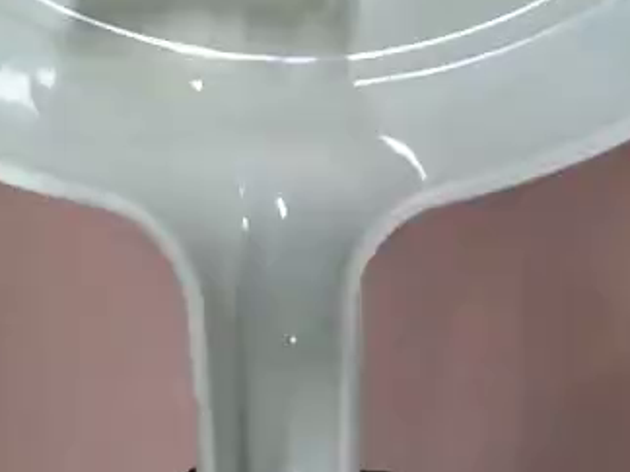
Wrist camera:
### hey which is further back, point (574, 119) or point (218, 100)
Point (218, 100)

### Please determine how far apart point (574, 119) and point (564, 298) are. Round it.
21 cm

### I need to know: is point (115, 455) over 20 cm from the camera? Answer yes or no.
Yes

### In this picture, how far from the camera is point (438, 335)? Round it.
33 cm

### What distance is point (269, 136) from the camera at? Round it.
14 cm

